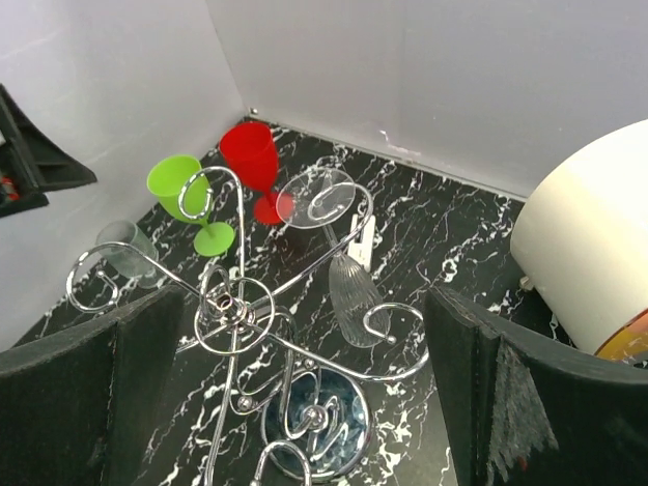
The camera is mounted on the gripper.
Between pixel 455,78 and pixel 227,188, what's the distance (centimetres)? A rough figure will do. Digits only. 46
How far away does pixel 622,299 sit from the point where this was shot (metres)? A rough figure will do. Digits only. 0.37
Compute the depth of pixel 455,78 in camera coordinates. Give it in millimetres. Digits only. 625
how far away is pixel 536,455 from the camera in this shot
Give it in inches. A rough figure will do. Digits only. 3
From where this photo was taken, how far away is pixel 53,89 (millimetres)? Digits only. 613
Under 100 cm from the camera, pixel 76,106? Yes
